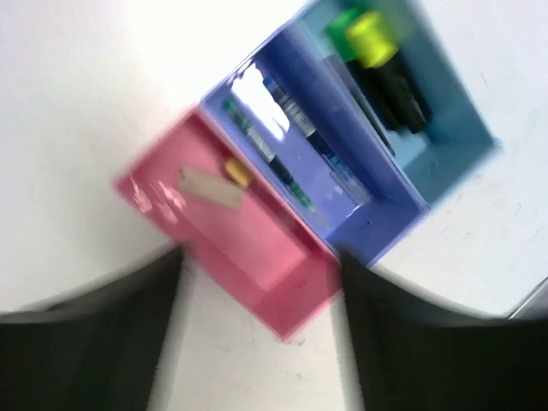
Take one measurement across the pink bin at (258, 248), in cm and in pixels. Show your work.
True size ≈ 18.0 cm
Edge pixels: (156, 146), (314, 312)
Size in pixels = √((314 − 156)² + (312 − 146)²) = 229 px
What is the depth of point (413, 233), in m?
0.336
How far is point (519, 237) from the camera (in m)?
0.361
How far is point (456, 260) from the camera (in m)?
0.353
